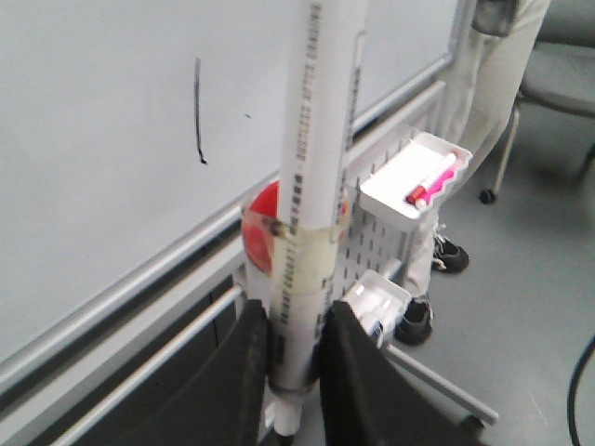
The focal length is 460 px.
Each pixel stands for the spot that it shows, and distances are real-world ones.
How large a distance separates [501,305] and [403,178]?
0.895 m

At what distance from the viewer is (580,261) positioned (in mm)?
1503

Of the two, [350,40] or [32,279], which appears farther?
[32,279]

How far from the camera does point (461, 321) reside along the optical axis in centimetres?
130.1

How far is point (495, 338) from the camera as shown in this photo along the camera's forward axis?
1.266m

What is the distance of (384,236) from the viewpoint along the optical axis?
2.629 ft

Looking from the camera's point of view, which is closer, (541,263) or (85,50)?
(85,50)

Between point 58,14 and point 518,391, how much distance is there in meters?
1.273

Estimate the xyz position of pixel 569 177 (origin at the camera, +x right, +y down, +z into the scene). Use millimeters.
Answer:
(1084, -105, 1850)

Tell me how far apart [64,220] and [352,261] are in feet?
1.689

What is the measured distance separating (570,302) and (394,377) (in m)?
1.535

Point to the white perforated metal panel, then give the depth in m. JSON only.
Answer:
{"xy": [377, 228], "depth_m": 0.748}

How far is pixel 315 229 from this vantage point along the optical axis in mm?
99

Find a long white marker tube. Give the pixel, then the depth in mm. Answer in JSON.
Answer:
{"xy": [310, 187], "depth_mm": 96}

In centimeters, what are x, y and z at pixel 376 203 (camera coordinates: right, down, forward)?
(10.5, -0.2, 60.9)

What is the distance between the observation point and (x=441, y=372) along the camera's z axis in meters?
1.182

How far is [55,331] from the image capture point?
284mm

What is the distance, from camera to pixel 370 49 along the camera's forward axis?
0.467m

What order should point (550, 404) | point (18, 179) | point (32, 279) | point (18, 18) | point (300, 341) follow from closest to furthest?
point (300, 341)
point (18, 18)
point (18, 179)
point (32, 279)
point (550, 404)
